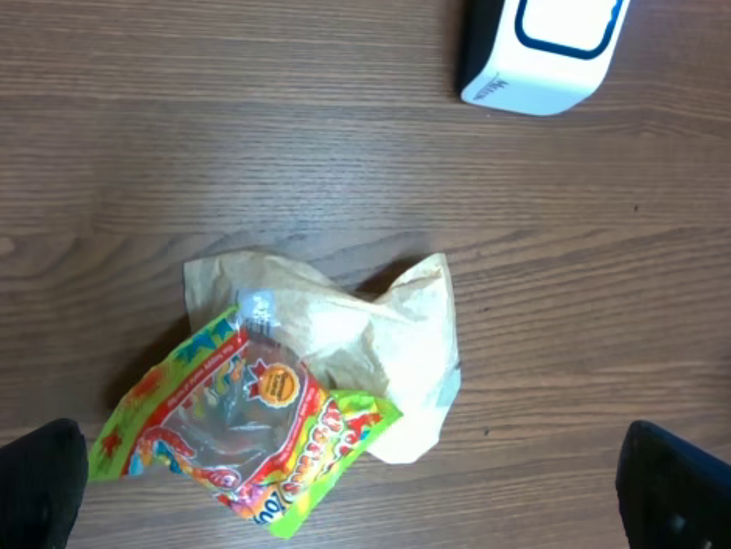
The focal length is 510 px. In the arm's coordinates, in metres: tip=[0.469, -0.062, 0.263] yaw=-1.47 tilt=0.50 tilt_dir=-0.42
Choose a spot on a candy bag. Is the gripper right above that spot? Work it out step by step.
Candy bag: pixel (229, 416)
Spot straight below the gripper: (248, 314)
Gap right in the image ≈ -0.013 m
Gap up in the image ≈ -0.057 m
Image right, in the arm's axes = (cos(yaw), sin(yaw)) = (cos(-1.47), sin(-1.47)) = (0.101, -0.995)
Image up, in the arm's axes = (-sin(yaw), cos(yaw)) = (0.995, 0.101)
Move = gap right * image right + gap up * image up = -0.013 * (0.101, -0.995) + (-0.057) * (0.995, 0.101) = (-0.058, 0.007) m
New position = tip + move = (0.469, -0.062) + (-0.058, 0.007) = (0.411, -0.055) m
Length of the move = sqrt((-0.058)^2 + 0.007^2) = 0.058 m
Lined up (within 0.02 m)? 0.058 >= 0.02, so no
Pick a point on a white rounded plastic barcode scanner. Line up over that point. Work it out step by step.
White rounded plastic barcode scanner: pixel (540, 30)
Spot straight below the gripper: (248, 314)
Gap right in the image ≈ 0.184 m
Gap up in the image ≈ 0.185 m
Image right, in the arm's axes = (cos(yaw), sin(yaw)) = (cos(-1.47), sin(-1.47)) = (0.101, -0.995)
Image up, in the arm's axes = (-sin(yaw), cos(yaw)) = (0.995, 0.101)
Move = gap right * image right + gap up * image up = 0.184 * (0.101, -0.995) + 0.185 * (0.995, 0.101) = (0.203, -0.164) m
New position = tip + move = (0.469, -0.062) + (0.203, -0.164) = (0.672, -0.226) m
Length of the move = sqrt(0.203^2 + (-0.164)^2) = 0.261 m
Lined up to begin with (within 0.02 m)? 0.261 >= 0.02, so no
